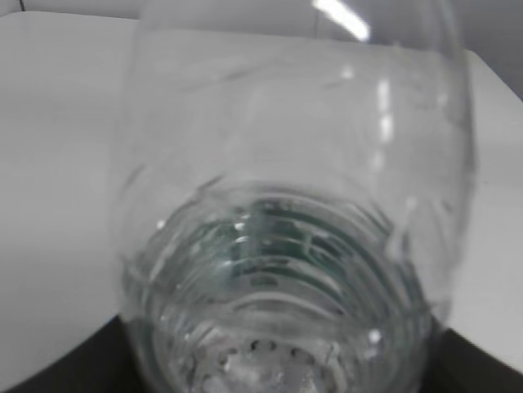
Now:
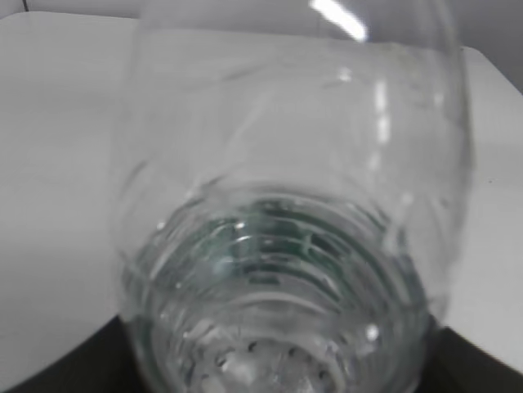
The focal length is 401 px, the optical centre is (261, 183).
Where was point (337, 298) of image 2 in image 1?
[339, 299]
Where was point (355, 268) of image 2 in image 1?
[356, 268]
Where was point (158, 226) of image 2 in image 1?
[158, 226]
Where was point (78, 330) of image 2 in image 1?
[76, 331]
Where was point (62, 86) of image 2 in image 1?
[59, 86]
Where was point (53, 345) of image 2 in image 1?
[52, 346]
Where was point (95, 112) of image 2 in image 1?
[92, 112]
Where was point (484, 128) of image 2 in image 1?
[481, 129]
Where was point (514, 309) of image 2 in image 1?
[513, 309]
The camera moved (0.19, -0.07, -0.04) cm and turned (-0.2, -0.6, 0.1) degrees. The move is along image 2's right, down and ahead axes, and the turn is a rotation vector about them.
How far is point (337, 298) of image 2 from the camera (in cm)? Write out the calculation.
In image 1: (339, 299)
Lens distortion: small
With the camera's turn undone = (339, 299) rotated by (0.2, 0.6, -0.1) degrees = (343, 298)
Shift in x = 343 - 337 = 6 px, too small to triangulate
Depth ≈ 16.3 cm
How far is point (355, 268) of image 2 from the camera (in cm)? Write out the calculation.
In image 1: (356, 268)
Lens distortion: small
With the camera's turn undone = (356, 268) rotated by (0.2, 0.6, -0.1) degrees = (361, 267)
Shift in x = 361 - 355 = 6 px, too small to triangulate
Depth ≈ 18.1 cm
